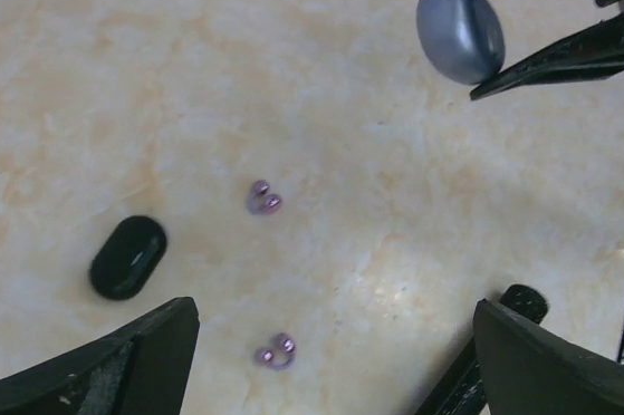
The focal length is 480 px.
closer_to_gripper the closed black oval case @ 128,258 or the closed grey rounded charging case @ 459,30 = the closed grey rounded charging case
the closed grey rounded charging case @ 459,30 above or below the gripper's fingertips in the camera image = above
